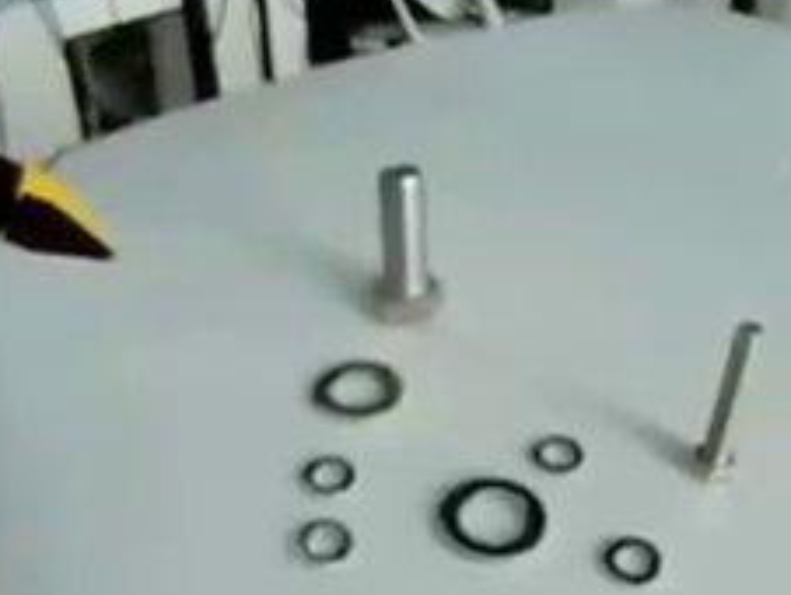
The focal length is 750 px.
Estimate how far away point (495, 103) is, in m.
0.572
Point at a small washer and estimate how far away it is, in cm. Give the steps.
Pixel: (467, 495)
Edge pixels: (439, 518), (544, 518)
Size in the image = 544 - 439 = 105 px
True size: about 3.4 cm
Depth = focal length * true size / size in the image = 750 * 3.4 / 105 = 24.3 cm
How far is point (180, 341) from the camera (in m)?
0.324
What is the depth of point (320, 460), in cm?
25.8
